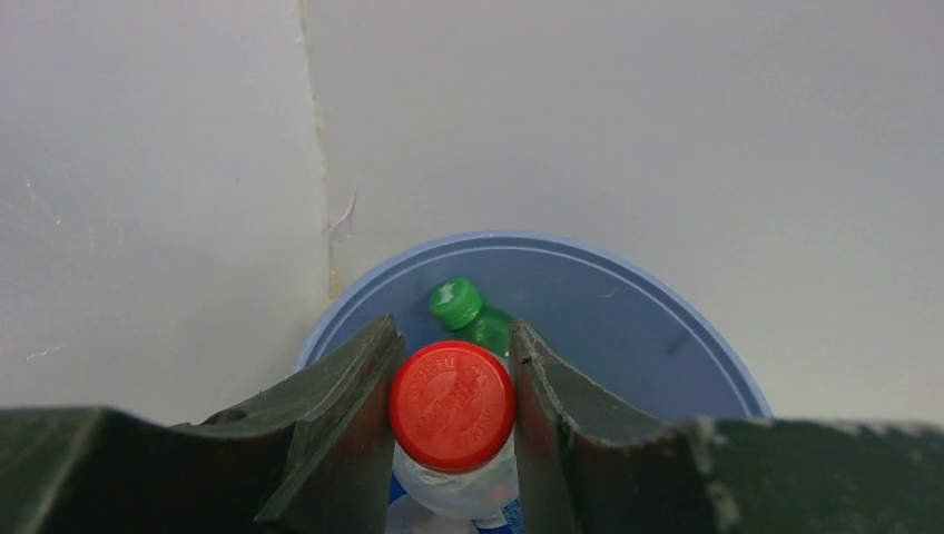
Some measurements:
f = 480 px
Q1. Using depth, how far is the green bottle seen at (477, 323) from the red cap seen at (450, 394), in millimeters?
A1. About 196 mm.

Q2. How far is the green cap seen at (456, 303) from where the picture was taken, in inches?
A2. About 11.5 in.

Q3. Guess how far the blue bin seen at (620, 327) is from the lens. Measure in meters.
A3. About 0.304 m.

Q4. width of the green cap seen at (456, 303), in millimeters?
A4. About 29 mm.

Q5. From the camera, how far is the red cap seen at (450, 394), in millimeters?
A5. About 105 mm.

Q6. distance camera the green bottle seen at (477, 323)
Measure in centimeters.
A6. About 30.0 cm.

